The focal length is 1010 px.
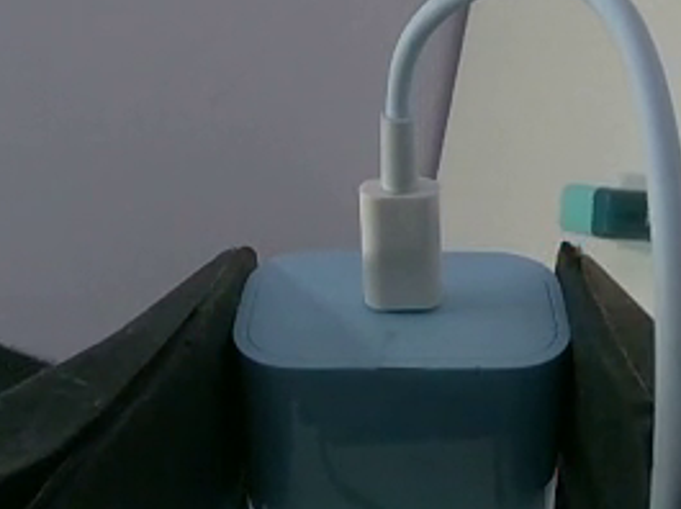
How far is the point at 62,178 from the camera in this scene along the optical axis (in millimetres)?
649

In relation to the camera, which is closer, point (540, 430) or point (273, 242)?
point (540, 430)

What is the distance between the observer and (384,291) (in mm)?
130

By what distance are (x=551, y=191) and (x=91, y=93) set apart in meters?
0.29

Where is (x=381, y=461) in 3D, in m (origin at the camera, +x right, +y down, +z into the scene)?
(0.005, 0.025, 0.128)

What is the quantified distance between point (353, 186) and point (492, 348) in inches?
23.97

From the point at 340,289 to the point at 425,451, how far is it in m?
0.02

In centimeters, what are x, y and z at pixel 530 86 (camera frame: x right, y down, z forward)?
(12.4, -10.9, 64.1)

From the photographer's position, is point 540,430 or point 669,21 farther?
point 669,21

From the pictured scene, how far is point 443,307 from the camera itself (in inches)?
5.12

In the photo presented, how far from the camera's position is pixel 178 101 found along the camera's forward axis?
661mm

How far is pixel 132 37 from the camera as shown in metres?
0.64

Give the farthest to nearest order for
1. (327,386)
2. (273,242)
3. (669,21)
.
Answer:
(273,242) > (669,21) > (327,386)

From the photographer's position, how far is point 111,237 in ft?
2.21

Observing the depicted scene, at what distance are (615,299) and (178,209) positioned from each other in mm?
580

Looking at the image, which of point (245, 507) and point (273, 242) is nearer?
point (245, 507)

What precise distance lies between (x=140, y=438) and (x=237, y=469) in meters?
0.04

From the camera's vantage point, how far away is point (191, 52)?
0.65m

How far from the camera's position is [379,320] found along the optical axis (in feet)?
0.42

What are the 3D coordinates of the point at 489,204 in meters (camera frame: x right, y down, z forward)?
(0.102, -0.035, 0.682)

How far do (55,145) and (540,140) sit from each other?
303mm

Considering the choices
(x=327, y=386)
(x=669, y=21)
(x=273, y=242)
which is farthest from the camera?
(x=273, y=242)

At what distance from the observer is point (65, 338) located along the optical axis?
2.242 feet
